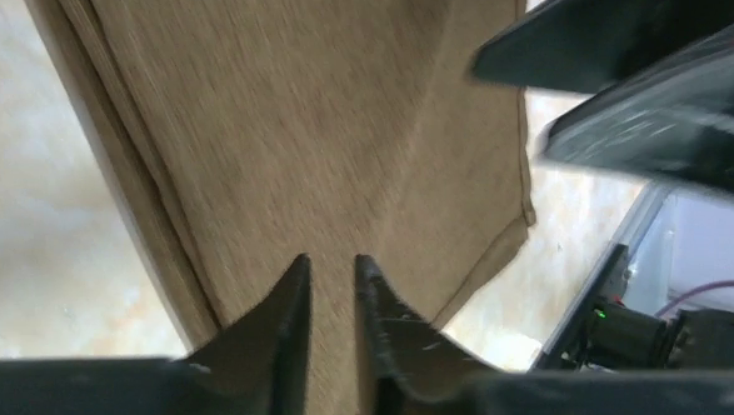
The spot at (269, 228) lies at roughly 20 centimeters from the camera.
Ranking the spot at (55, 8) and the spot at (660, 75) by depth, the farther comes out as the spot at (660, 75).
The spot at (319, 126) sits 21 centimeters from the camera.
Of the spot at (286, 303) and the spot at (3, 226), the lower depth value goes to the spot at (286, 303).
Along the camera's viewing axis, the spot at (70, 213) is 15 centimeters out.
